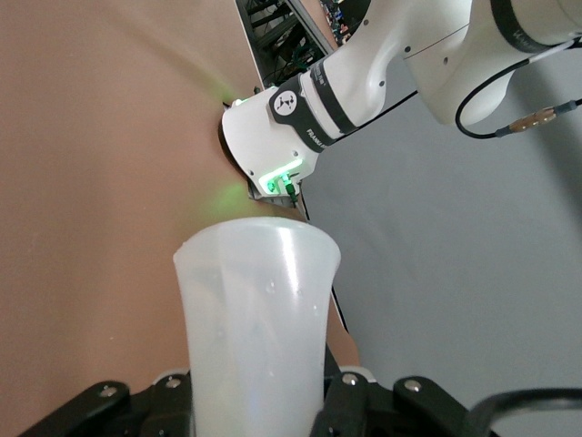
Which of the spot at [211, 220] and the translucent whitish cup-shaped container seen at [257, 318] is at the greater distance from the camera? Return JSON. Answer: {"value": "spot at [211, 220]"}
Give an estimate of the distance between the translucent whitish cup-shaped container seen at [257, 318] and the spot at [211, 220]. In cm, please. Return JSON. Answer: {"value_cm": 35.2}
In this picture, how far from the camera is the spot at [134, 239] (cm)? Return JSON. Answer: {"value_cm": 33.5}
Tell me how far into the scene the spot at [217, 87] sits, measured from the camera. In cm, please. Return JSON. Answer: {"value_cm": 61.6}
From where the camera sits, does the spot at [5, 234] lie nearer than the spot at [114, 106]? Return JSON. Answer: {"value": true}
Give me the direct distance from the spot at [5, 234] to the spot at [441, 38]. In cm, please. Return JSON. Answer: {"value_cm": 48.8}
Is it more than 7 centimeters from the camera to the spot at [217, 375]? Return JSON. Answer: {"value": true}
